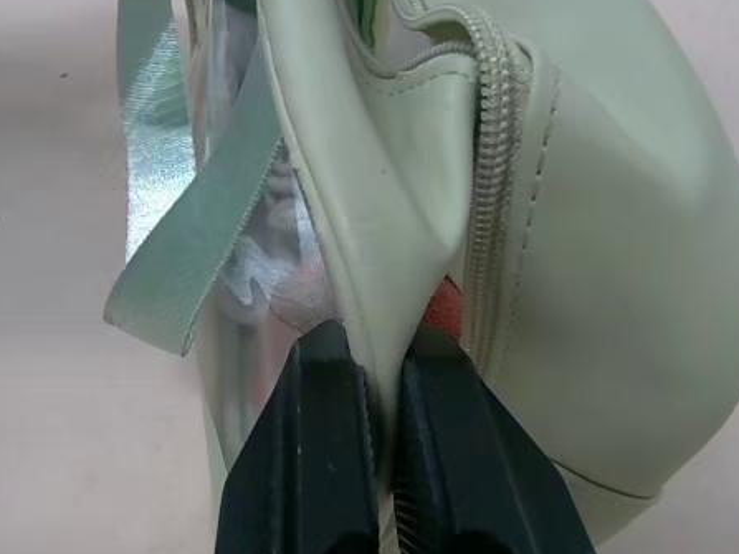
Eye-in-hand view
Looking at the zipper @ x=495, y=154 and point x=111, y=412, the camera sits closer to the zipper @ x=495, y=154.
